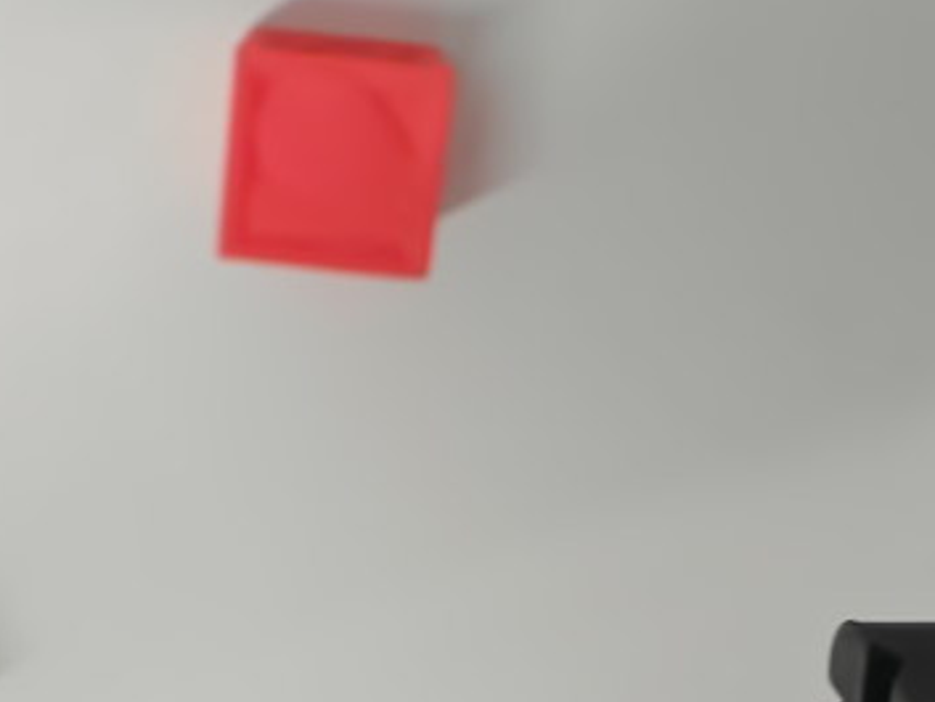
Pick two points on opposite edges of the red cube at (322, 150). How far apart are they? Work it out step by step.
Physical size: about 5.3 cm
Edges: (231, 140), (444, 164)
Apparent size = sqrt((444 - 231)^2 + (164 - 140)^2) = 214 px
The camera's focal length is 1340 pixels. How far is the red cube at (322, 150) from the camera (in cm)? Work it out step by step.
Distance from the camera = focal length * physical size / apparent size = 1340 * 5.3 / 214 = 33.2 cm
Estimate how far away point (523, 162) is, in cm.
37.9
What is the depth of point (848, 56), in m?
0.37
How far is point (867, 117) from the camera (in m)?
0.38
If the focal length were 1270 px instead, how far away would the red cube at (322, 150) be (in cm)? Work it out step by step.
Distance from the camera = focal length * physical size / apparent size = 1270 * 5.3 / 214 = 31.5 cm
